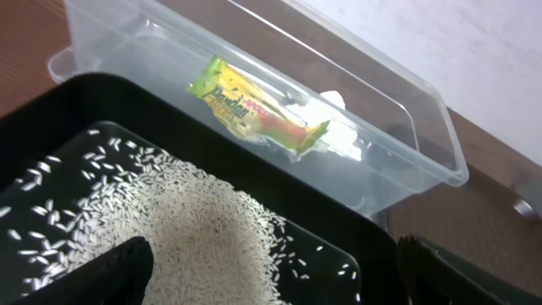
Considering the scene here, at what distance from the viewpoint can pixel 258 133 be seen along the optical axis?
0.236m

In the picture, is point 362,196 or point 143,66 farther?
point 362,196

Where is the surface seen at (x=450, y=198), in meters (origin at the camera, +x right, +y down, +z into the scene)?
(0.238, 0.061, 0.366)

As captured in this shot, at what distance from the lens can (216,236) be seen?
19.7cm

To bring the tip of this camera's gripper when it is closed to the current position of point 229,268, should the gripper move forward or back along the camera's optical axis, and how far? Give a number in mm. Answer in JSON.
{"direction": "forward", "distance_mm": 93}

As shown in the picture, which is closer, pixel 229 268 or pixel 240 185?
pixel 229 268

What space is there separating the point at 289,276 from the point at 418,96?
8.67 inches

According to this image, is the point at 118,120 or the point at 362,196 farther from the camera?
the point at 362,196

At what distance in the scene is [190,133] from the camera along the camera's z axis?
0.204m

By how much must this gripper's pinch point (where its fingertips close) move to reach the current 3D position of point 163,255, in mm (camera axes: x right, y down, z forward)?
(-69, 32, 80)

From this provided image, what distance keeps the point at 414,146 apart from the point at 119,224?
0.258 meters

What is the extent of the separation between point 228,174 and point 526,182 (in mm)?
533

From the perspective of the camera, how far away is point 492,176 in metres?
0.469

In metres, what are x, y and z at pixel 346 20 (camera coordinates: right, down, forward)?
(0.140, -0.252, 0.520)

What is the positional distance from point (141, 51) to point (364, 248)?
22.4cm

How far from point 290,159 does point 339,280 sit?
104 millimetres

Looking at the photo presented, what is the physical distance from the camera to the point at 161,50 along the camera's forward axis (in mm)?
177

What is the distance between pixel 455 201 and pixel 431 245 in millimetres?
348

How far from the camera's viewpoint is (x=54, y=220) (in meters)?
0.161

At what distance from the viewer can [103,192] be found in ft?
0.596

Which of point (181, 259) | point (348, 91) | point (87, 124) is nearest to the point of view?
point (181, 259)

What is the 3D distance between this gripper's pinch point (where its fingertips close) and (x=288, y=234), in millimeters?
133

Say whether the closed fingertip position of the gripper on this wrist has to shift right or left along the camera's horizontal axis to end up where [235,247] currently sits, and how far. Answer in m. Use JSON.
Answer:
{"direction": "left", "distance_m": 0.026}

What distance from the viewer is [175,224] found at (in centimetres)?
19.0

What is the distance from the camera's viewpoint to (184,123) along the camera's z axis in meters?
0.199

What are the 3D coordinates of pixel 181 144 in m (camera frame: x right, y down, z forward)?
(-0.070, -0.007, 0.211)

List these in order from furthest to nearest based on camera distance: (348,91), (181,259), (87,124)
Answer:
1. (348,91)
2. (87,124)
3. (181,259)
